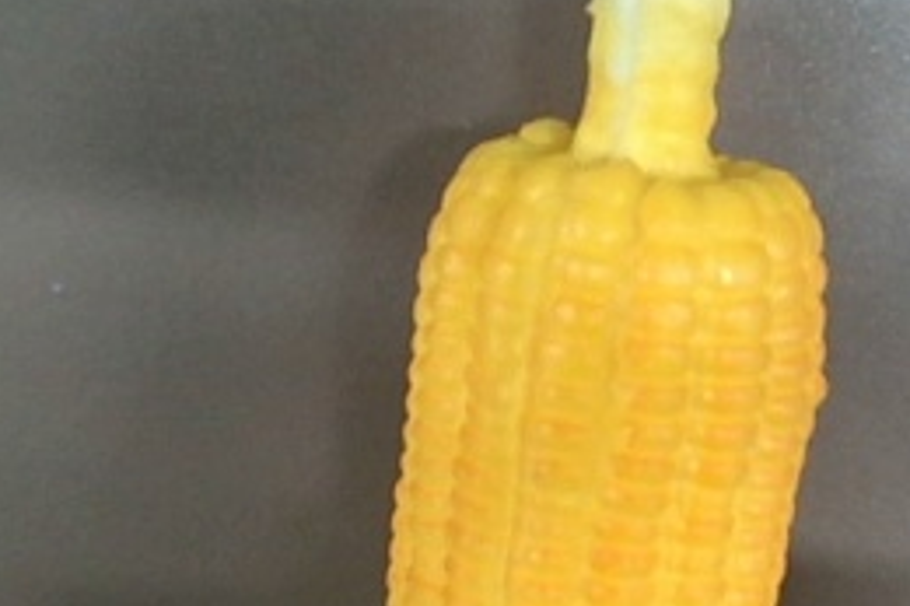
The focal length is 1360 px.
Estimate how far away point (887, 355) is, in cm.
18.2
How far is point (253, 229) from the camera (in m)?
0.180
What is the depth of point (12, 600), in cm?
19.5
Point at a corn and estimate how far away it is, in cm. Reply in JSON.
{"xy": [617, 320], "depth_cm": 14.3}
